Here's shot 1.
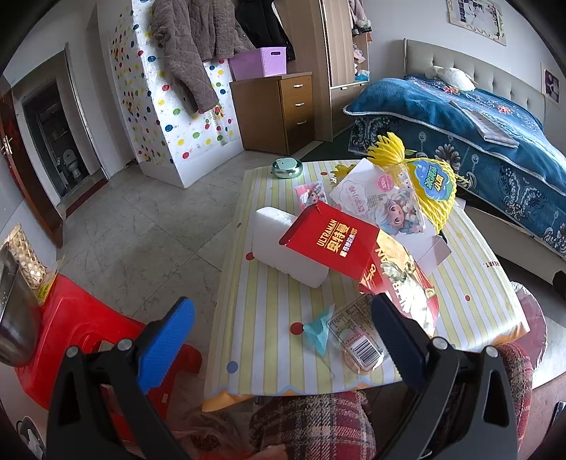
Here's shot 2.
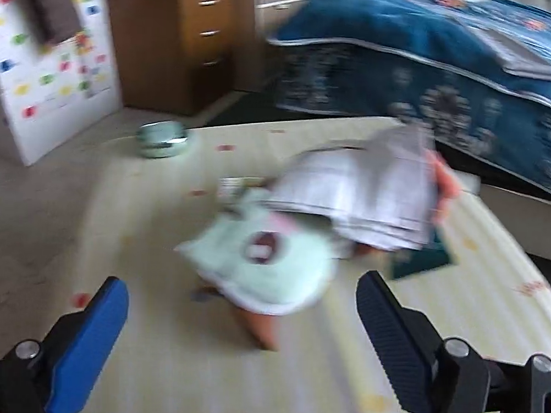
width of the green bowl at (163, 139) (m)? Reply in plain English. In reality, the green bowl at (163, 139) is 0.07 metres wide.
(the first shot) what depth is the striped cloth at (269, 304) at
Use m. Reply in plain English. From the look of it, the striped cloth at (269, 304) is 0.25 metres from the camera.
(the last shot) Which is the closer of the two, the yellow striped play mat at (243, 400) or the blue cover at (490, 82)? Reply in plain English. Looking at the yellow striped play mat at (243, 400) and the blue cover at (490, 82), the camera sits closer to the yellow striped play mat.
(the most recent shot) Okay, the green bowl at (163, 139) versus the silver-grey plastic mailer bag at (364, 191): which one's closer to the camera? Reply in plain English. Out of the green bowl at (163, 139) and the silver-grey plastic mailer bag at (364, 191), closest to the camera is the silver-grey plastic mailer bag.
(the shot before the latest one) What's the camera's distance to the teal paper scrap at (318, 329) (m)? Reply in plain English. The range from the camera to the teal paper scrap at (318, 329) is 0.22 metres.
